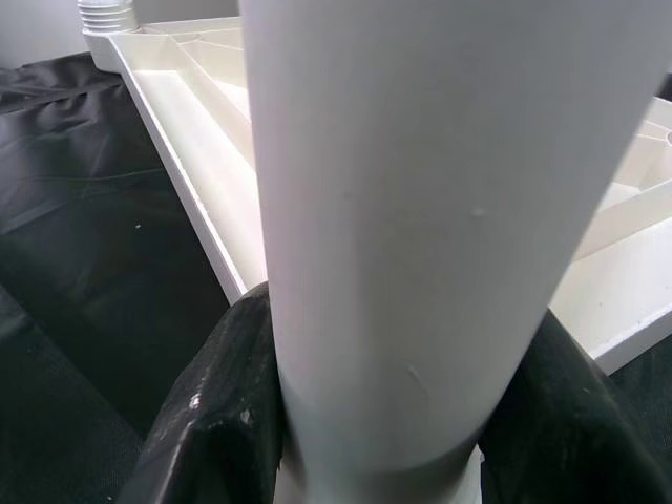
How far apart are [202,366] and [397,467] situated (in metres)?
0.032

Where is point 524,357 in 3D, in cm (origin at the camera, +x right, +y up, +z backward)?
(2.7, -1.6, -6.0)

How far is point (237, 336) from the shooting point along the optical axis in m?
0.064

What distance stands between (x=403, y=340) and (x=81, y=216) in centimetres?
24.3

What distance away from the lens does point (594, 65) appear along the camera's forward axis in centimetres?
4.3

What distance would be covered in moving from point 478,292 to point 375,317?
13 mm

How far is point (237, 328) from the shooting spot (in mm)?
65

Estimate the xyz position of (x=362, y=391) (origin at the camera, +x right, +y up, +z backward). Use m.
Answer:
(0.004, -0.019, -0.056)

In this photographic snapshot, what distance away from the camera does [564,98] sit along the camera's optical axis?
0.145 ft

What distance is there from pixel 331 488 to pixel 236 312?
0.031 metres

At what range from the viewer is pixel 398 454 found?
0.060 m

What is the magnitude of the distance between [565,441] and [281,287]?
4.2 centimetres

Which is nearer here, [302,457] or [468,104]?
[468,104]

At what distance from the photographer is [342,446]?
0.200 feet

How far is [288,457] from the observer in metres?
0.069

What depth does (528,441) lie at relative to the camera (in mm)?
59

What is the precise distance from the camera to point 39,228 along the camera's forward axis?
0.232 meters

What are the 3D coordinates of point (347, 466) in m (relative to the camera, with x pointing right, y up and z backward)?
(0.002, -0.033, -0.063)

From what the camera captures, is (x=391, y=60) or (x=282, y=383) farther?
(x=282, y=383)
